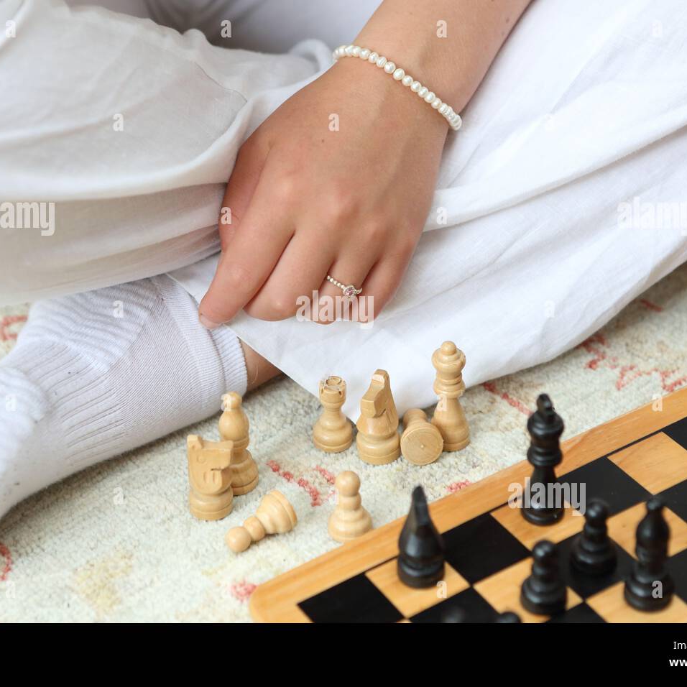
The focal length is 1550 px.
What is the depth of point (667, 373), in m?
0.795
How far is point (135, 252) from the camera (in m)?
0.732
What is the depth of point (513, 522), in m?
0.671
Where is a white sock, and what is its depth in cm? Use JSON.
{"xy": [57, 413], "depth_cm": 72.0}
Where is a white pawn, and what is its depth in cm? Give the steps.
Pixel: (348, 509)
Edges: (348, 540), (349, 470)
Apparent span = √((349 - 348)² + (540 - 470)²) = 70 px
True span ≈ 3.1 cm
Distance from the camera = focal length · true span / apparent span = 1550 · 3.1 / 70 = 68.6 cm
